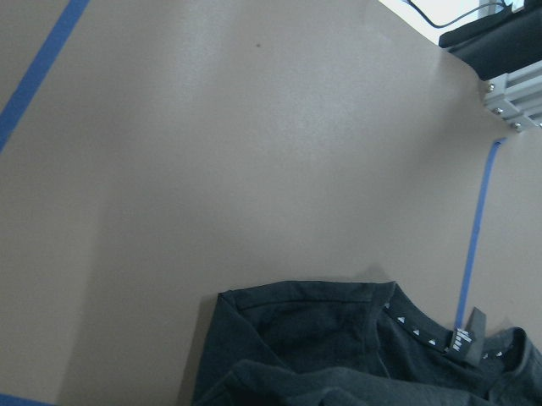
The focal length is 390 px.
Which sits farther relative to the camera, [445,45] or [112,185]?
[445,45]

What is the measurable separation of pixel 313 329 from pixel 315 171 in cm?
12.5

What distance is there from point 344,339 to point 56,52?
11.30 inches

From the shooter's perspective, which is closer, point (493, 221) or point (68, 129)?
point (68, 129)

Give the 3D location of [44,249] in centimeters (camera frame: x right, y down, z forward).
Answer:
(-13.4, 2.6, 23.2)

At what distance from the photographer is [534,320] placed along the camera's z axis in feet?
1.390

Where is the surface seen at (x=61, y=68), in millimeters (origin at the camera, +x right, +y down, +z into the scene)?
(-133, -87, 249)

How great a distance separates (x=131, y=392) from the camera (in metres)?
0.243

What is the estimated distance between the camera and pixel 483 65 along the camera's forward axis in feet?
1.420

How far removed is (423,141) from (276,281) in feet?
0.673

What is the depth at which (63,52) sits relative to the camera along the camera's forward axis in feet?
0.820

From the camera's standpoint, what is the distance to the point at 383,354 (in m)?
0.327

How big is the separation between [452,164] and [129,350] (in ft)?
1.103

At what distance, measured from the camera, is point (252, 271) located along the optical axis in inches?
11.35

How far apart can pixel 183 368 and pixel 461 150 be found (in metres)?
0.334

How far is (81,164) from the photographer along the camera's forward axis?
0.809 feet

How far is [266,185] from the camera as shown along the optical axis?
30.2cm

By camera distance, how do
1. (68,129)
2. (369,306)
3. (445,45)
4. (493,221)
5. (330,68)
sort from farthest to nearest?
(445,45) → (493,221) → (330,68) → (369,306) → (68,129)

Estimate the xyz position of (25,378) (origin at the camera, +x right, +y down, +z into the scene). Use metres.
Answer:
(-0.138, 0.098, 0.220)

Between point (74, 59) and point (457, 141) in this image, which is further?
point (457, 141)

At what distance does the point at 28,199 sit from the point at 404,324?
0.301m

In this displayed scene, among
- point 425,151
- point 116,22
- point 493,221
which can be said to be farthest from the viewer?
point 493,221

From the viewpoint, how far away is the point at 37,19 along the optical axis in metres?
0.246
